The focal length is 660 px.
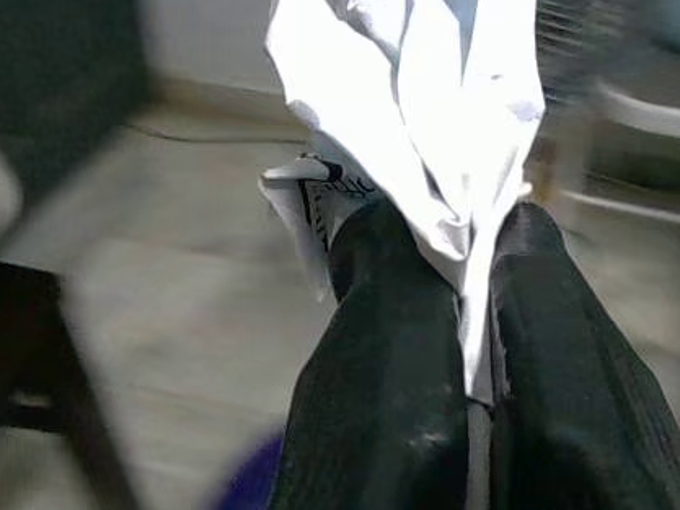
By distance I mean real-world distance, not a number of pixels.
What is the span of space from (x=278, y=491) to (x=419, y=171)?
3.6cm

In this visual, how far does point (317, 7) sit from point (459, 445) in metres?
0.058

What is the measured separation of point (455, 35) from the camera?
0.278ft

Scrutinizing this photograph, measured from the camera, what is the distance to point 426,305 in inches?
2.58

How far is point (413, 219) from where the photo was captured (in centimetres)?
7.1

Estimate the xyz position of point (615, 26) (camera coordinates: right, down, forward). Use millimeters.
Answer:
(216, -178, 492)

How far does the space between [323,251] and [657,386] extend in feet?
0.197

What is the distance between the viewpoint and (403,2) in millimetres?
88

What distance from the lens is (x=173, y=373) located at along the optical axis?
101.8 cm

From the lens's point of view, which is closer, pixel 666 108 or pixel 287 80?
pixel 287 80

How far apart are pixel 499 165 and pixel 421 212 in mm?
12

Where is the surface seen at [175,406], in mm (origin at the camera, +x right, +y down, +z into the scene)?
(-228, 210, 979)

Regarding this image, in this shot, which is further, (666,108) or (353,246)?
(666,108)

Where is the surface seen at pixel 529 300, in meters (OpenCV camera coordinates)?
(0.019, 0.005, 0.066)

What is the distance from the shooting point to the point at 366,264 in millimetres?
73

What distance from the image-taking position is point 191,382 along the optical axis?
3.305 feet

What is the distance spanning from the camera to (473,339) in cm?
6.8

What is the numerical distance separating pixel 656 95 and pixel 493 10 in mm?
932

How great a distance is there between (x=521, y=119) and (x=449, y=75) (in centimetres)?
1.1

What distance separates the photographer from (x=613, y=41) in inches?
19.58
